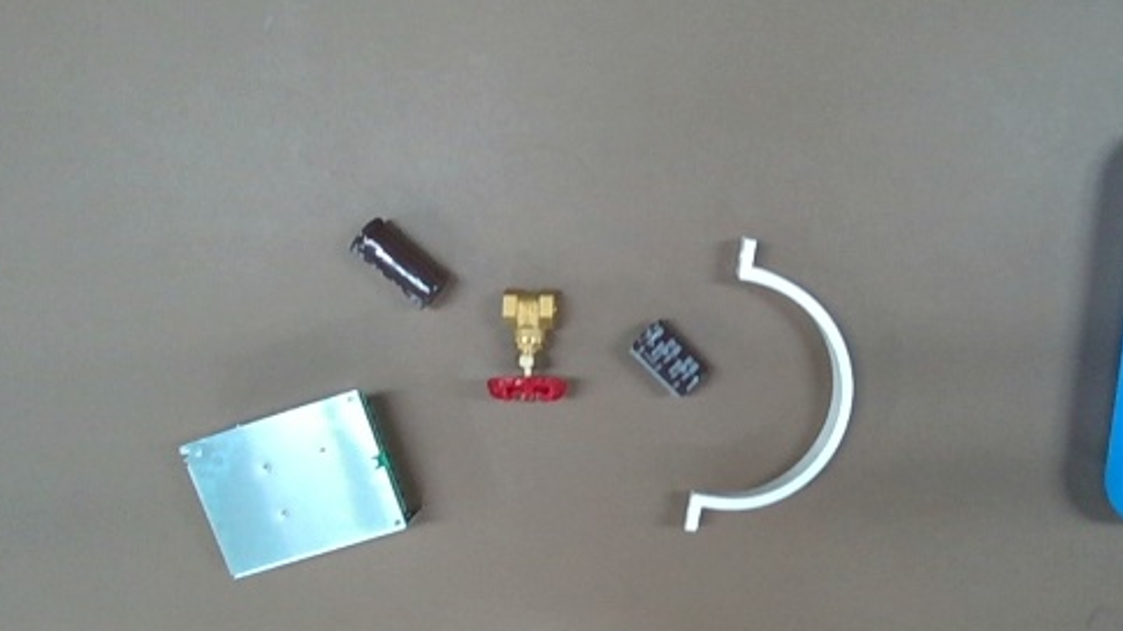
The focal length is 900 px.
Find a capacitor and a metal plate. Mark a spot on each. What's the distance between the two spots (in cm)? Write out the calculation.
Capacitor: at (402, 265), depth ≈ 58.8 cm
Metal plate: at (298, 479), depth ≈ 60.0 cm
Gap across the image ≈ 15.8 cm
Depth gap = 60.0 − 58.8 = 1.2 cm
Total distance = √(gap across the image² + depth gap²) = √(15.8² + 1.2²) = 15.8 cm
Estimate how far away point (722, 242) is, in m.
0.600
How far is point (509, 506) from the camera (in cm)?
63.8
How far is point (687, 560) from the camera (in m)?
0.640
